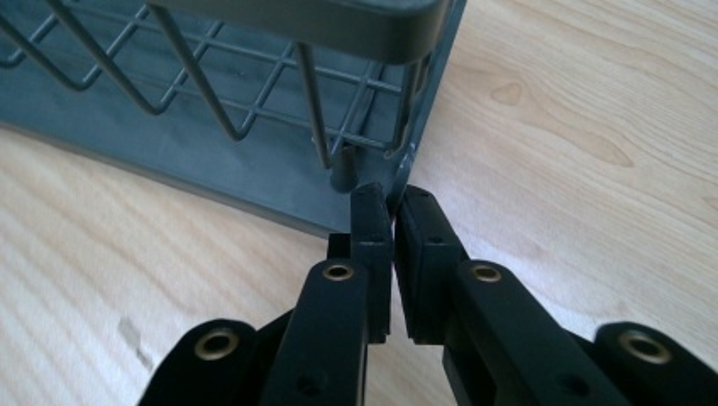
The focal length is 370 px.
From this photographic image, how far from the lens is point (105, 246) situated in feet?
0.460

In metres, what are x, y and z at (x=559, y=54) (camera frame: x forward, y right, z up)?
(0.174, 0.096, 0.071)

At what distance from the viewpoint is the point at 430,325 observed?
79 millimetres

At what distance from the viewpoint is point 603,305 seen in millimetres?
130

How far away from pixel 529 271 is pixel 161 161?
145mm

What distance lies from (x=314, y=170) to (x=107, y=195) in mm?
87

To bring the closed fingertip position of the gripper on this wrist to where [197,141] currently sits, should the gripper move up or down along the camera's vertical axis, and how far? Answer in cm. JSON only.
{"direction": "up", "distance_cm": 3.0}

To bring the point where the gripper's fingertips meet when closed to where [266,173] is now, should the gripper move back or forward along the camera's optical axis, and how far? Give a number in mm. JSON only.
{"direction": "forward", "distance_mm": 22}

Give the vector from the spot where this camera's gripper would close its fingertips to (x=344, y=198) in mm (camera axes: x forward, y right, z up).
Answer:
(16, -14, 8)

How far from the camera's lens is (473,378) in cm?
6.6

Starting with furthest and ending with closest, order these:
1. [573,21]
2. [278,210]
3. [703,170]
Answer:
[573,21]
[703,170]
[278,210]

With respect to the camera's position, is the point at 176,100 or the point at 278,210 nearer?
the point at 278,210

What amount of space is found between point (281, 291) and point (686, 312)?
144 mm

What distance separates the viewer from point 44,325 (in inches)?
5.10

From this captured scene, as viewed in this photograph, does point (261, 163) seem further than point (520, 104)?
No

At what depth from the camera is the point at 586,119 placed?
0.526ft

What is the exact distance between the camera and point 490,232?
14.1cm

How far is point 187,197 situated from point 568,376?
0.452 feet

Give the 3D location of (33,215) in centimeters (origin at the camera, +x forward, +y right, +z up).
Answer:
(14.5, -12.9, -0.5)

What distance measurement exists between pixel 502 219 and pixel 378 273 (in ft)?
0.276

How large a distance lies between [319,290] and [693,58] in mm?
213

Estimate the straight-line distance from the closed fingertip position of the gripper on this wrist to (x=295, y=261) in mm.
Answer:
44

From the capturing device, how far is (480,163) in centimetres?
15.2

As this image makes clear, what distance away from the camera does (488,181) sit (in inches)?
5.87

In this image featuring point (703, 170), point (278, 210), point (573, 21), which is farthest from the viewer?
point (573, 21)

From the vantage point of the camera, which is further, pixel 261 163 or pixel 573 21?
pixel 573 21

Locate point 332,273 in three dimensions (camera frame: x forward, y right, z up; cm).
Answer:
(7.4, -0.5, -1.4)
